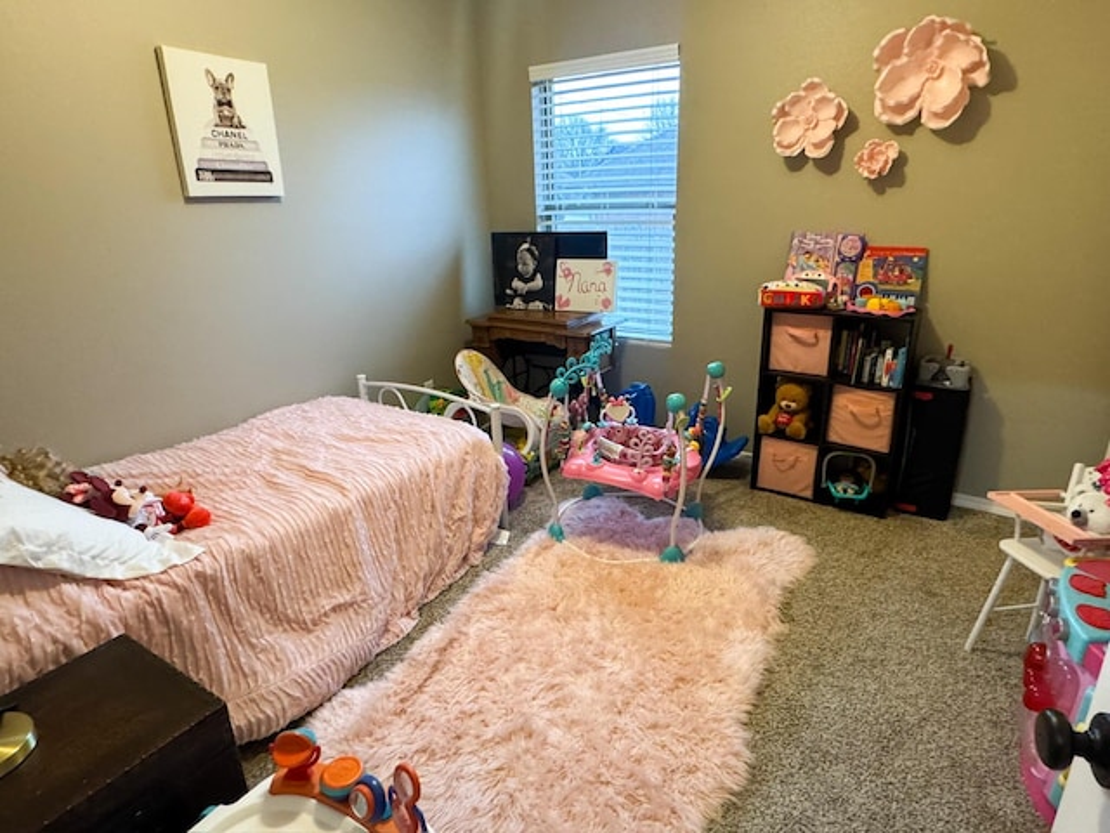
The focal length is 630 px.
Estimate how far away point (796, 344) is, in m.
2.85
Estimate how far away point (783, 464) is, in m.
3.03
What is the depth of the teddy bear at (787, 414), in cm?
295.5
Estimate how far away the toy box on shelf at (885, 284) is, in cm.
275.4
